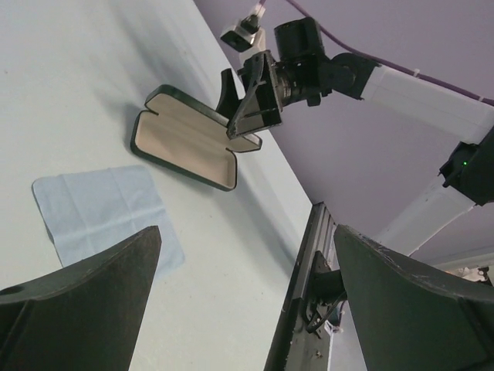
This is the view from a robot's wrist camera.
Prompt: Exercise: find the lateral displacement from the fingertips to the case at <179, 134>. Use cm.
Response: That's 9.8 centimeters left.

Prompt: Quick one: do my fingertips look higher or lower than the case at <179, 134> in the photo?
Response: In the photo, the fingertips appear lower than the case at <179, 134>.

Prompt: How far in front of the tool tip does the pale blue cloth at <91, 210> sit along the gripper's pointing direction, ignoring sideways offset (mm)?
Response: 92 millimeters forward.

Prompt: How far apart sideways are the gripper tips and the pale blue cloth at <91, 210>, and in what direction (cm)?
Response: It's 15.6 centimeters left.

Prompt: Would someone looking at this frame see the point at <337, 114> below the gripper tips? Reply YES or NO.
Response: NO.

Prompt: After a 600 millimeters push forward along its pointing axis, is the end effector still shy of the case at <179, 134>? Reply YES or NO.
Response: NO

